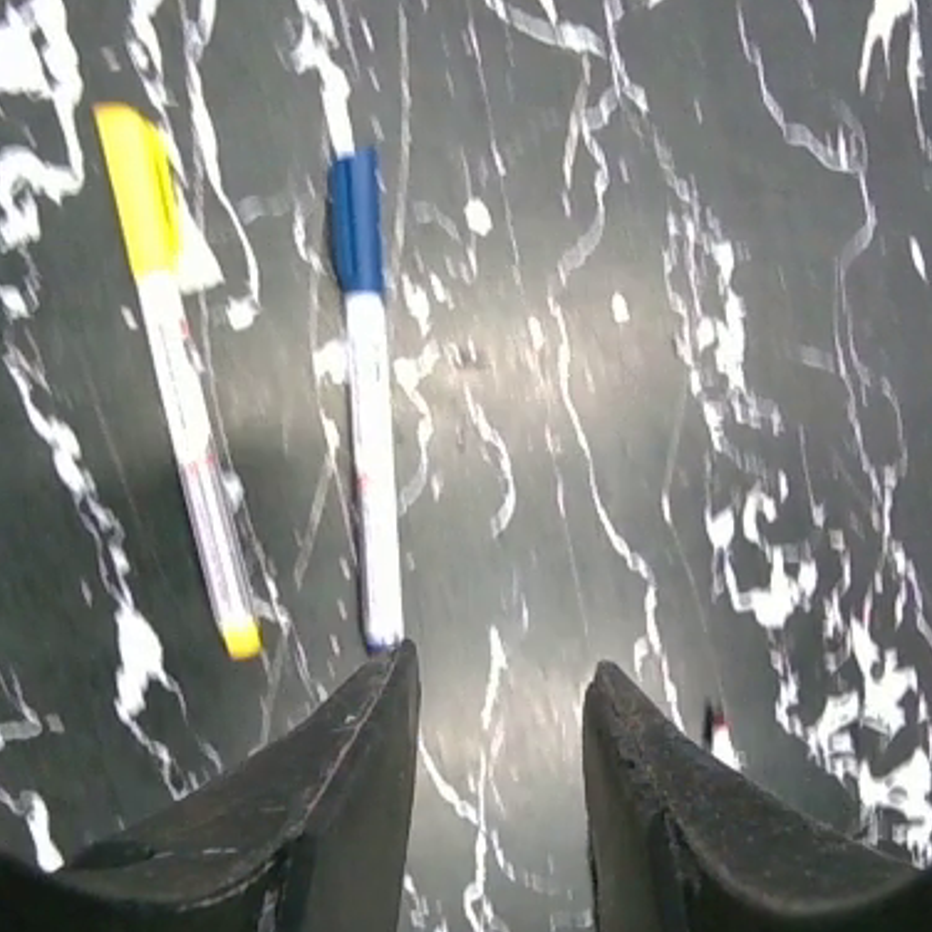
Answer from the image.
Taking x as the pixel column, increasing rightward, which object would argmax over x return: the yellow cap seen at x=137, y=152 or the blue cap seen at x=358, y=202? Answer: the blue cap
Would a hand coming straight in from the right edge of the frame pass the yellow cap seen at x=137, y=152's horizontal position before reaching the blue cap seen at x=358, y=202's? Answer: no
